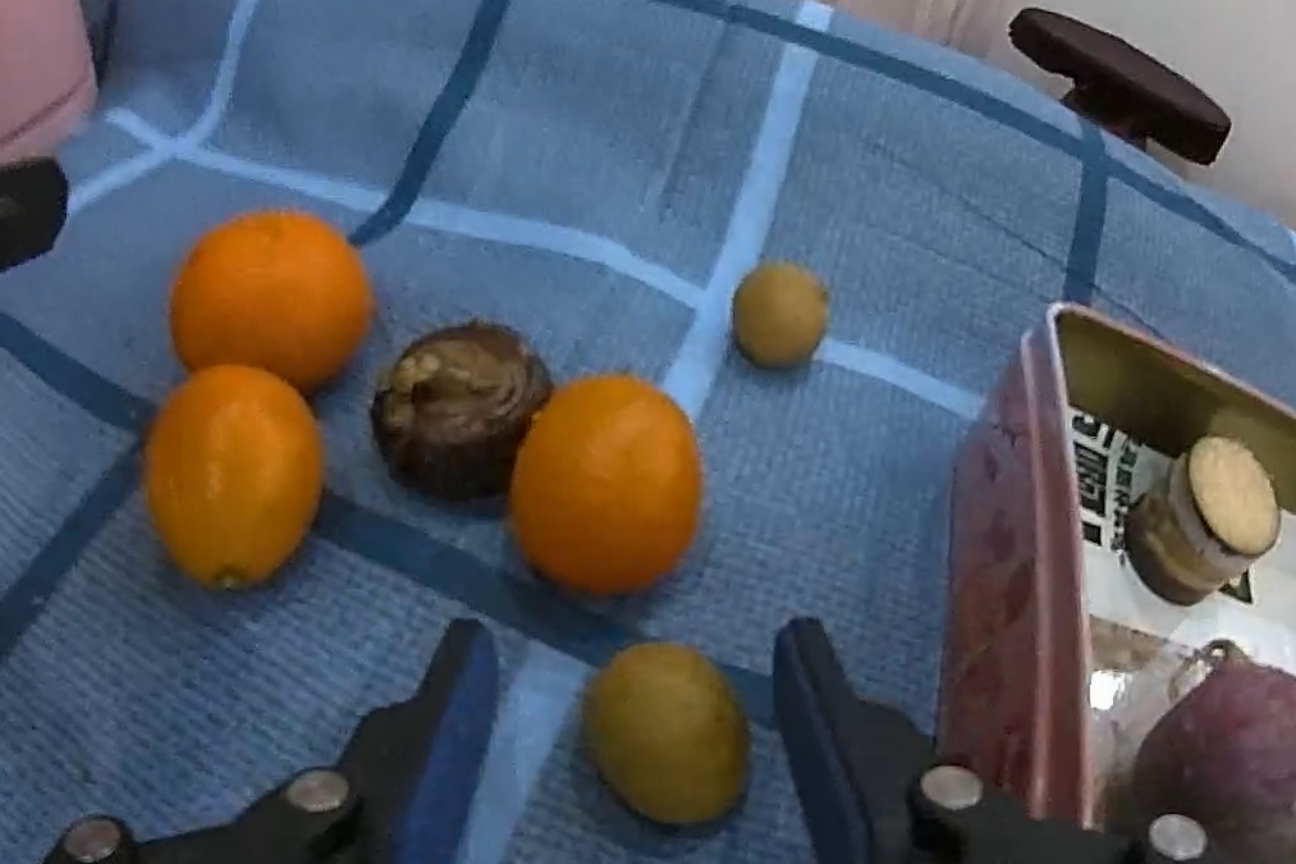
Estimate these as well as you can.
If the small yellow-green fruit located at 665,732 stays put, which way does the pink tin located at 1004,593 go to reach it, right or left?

left

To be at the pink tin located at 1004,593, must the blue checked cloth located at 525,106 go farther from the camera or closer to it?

closer

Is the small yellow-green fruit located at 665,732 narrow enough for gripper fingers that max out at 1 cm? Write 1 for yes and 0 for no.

0

